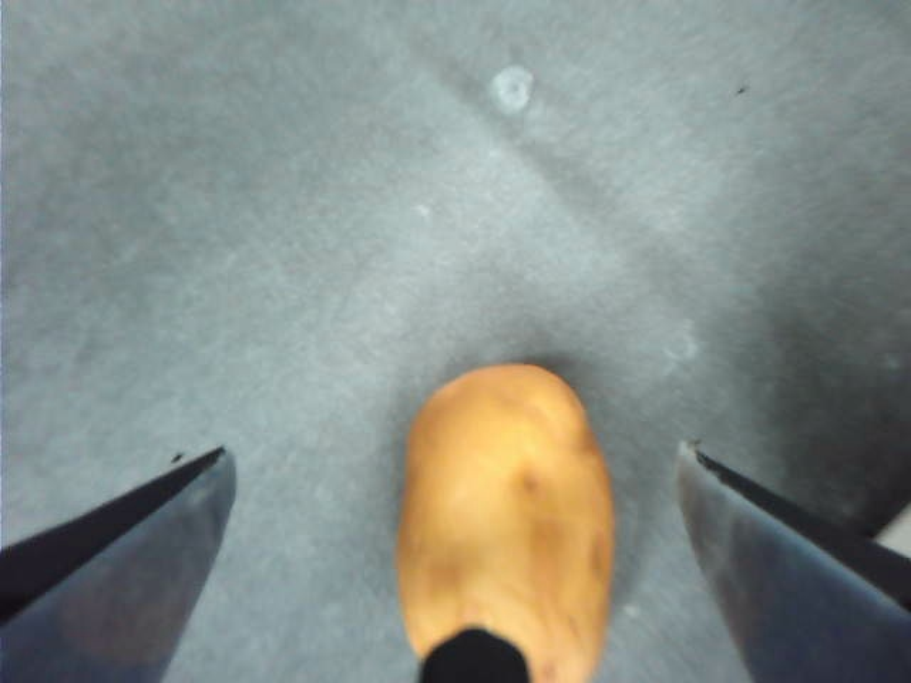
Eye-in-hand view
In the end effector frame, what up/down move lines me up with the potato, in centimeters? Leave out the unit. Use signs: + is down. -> 3.7
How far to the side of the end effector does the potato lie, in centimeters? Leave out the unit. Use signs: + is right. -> 1.0
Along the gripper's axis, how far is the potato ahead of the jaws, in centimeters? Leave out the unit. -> 1.6
